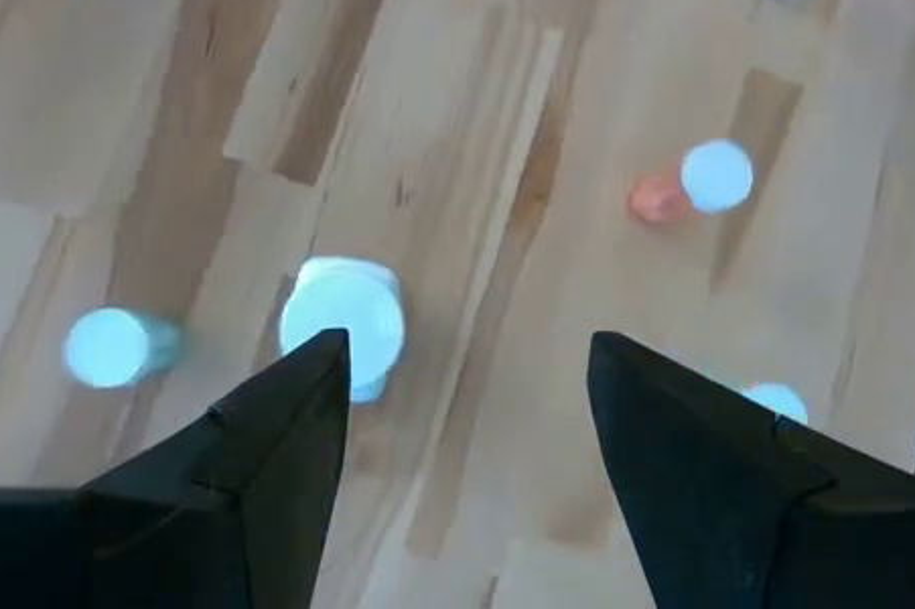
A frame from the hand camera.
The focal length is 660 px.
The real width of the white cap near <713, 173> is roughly 2.6 centimeters.
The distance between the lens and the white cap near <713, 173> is 25.1 centimeters.
